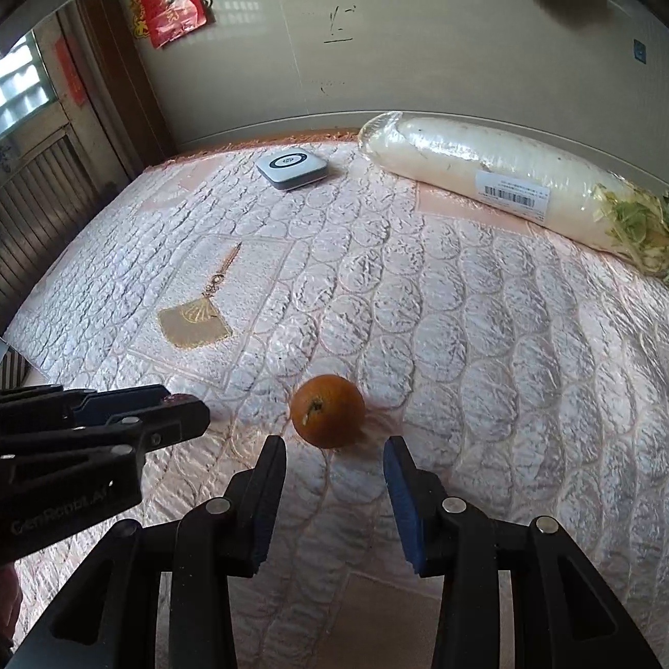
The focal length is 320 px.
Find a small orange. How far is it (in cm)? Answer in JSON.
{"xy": [328, 407], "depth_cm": 12.7}
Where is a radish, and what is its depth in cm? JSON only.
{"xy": [520, 175], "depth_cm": 17.1}
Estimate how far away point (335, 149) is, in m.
0.33
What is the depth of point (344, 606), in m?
0.10
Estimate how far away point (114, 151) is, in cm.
48.7
